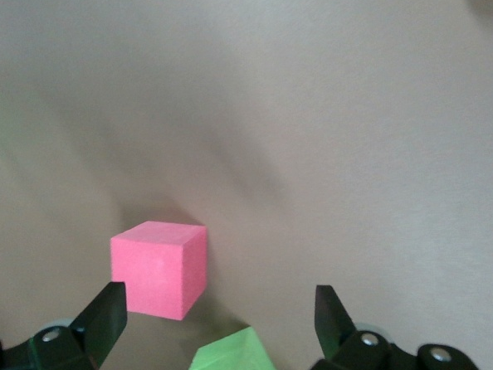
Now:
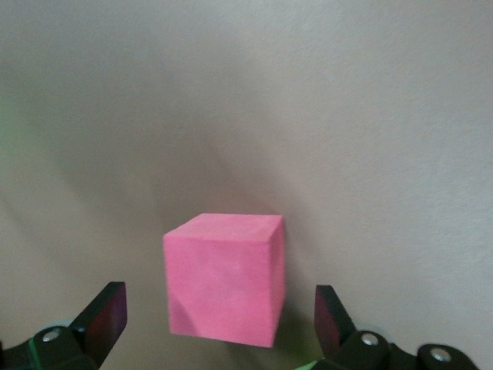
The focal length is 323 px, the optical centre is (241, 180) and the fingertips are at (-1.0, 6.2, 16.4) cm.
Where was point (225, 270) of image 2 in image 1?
[152, 265]
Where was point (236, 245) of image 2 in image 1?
[162, 248]
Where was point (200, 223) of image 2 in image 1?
[142, 229]
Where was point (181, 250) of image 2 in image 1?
[123, 249]
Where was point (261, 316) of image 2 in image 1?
[175, 298]
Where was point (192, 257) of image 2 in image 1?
[130, 254]
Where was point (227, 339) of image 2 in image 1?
[152, 314]
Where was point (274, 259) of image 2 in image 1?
[189, 258]
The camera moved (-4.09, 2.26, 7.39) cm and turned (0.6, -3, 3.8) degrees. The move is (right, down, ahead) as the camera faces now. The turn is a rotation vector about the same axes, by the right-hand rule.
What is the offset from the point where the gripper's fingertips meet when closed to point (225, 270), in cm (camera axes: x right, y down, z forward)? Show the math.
Same point in image 1: (152, 265)
Lens distortion: small
Corrected for the turn = (152, 265) rotated by (-0.6, 3, -3.8) degrees = (176, 273)
Parallax in x = 176 - 225 = -49 px
Pixels from centre = 176 - 241 = -65 px
Depth = (focal length * move right - pixels from centre * move ahead) / parallax = (323 * (-4.09) - (-65) * 7.39) / (-49) = (-1321.07 - (-480.35)) / (-49) = -840.72 / (-49) = 17.2 cm
Right of the camera = (x - centre x) * depth / focal length = (225 - 241) * 17.2 / 323 = -0.9 cm
Down from the camera = (y - centre y) * depth / focal length = (270 - 180) * 17.2 / 323 = 4.8 cm
From the fingertips = (right, down, depth) - fingertips = (-0.9, 4.8, 17.2) - (-1.0, 6.2, 16.4) = (0.1, -1.4, 0.8) cm
Between the fingers? maybe
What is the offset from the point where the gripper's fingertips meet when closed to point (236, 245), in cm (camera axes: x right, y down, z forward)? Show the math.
Same point in image 1: (162, 248)
Lens distortion: small
Corrected for the turn = (162, 248) rotated by (-0.6, 3, -3.8) degrees = (184, 255)
Parallax in x = 184 - 236 = -52 px
Pixels from centre = 184 - 241 = -57 px
Depth = (focal length * move right - pixels from centre * move ahead) / parallax = (323 * (-4.09) - (-57) * 7.39) / (-52) = (-1321.07 - (-421.23)) / (-52) = -899.84 / (-52) = 17.3 cm
Right of the camera = (x - centre x) * depth / focal length = (236 - 241) * 17.3 / 323 = -0.3 cm
Down from the camera = (y - centre y) * depth / focal length = (245 - 180) * 17.3 / 323 = 3.5 cm
From the fingertips = (right, down, depth) - fingertips = (-0.3, 3.5, 17.3) - (-1.0, 6.2, 16.4) = (0.7, -2.7, 0.9) cm
Between the fingers? no
